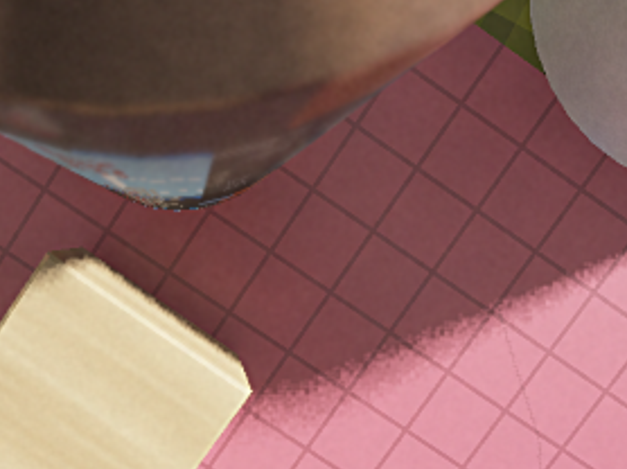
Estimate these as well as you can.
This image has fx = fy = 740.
What's the z-distance of the cube at (89, 409) from the camera in cm?
About 11.5 centimeters from the camera.
What's the depth of pixel (409, 301) in this frame in cm?
I'd say 16.5 centimeters.
Work out how far pixel (483, 48) is from the camera's viewpoint. (Unit: cm)
Somewhere near 16.7 centimeters.
What is the depth value of pixel (537, 186) in cm?
It's roughly 16.9 centimeters from the lens.
